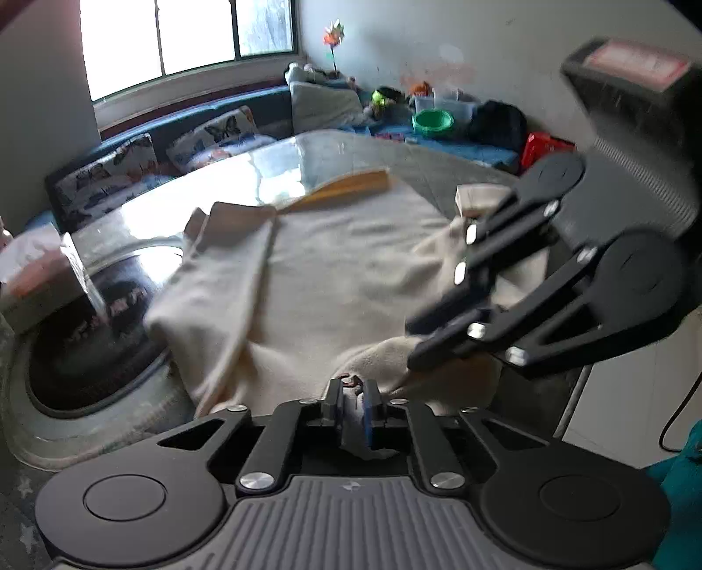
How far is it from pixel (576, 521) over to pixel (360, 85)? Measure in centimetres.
290.1 centimetres
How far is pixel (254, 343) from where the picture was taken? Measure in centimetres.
20.8 centimetres
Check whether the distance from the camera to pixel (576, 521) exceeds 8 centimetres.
no
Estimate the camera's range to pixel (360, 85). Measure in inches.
88.0 inches
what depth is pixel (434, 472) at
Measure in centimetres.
6.2 centimetres
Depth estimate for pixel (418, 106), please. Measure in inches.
70.7 inches
